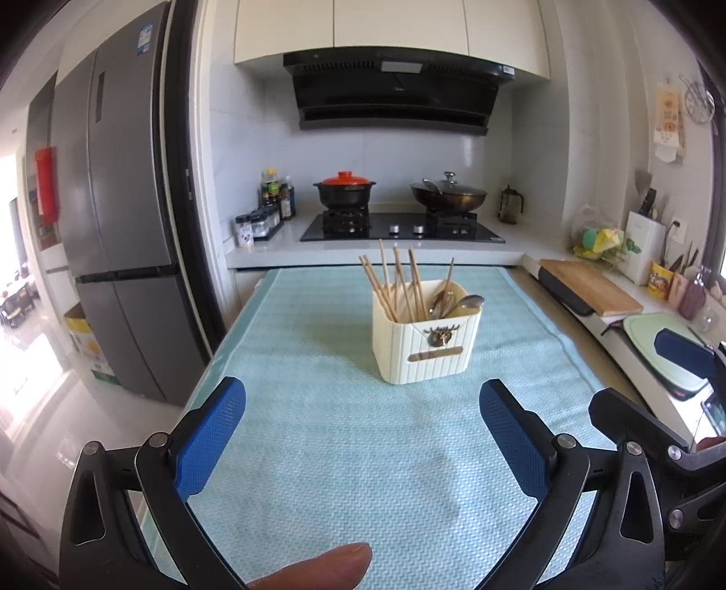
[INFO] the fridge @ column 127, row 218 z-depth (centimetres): 73.3
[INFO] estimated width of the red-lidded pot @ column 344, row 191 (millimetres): 204
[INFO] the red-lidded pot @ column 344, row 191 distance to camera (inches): 39.7
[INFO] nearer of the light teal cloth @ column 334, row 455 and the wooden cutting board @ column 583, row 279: light teal cloth
